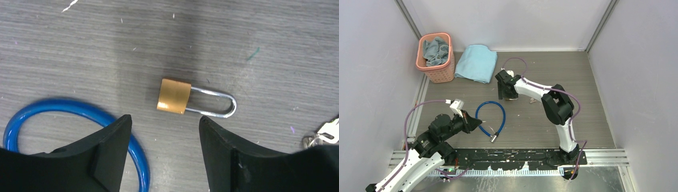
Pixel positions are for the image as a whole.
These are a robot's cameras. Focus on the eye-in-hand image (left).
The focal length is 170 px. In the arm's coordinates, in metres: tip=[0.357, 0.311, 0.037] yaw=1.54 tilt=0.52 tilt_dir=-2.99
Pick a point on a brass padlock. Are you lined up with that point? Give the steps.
Brass padlock: at (174, 96)
Spot straight below the gripper: (165, 114)
Gap right in the image ≈ 0.008 m
Gap up in the image ≈ 0.018 m
Image right, in the arm's axes = (cos(yaw), sin(yaw)) = (cos(1.54), sin(1.54)) = (0.031, 1.000)
Image up, in the arm's axes = (-sin(yaw), cos(yaw)) = (-1.000, 0.031)
Move = gap right × image right + gap up × image up = 0.008 × (0.031, 1.000) + 0.018 × (-1.000, 0.031) = (-0.018, 0.009) m
Target = tip + move = (0.357, 0.311) + (-0.018, 0.009) = (0.339, 0.320) m
Length of the move = √((-0.018)² + 0.009²) = 0.02012 m
Lined up (within 0.02 m)? 0.02012 ≥ 0.02, so no
